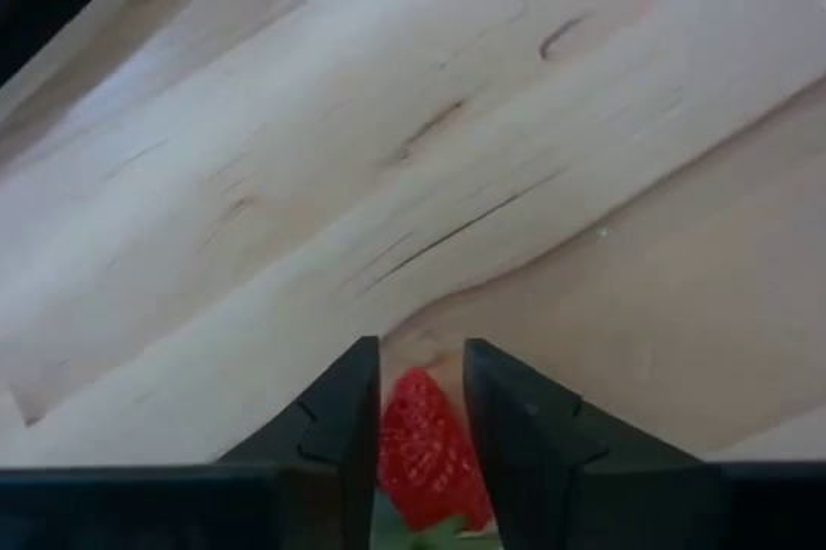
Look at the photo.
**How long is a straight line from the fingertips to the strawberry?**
2.6 centimeters

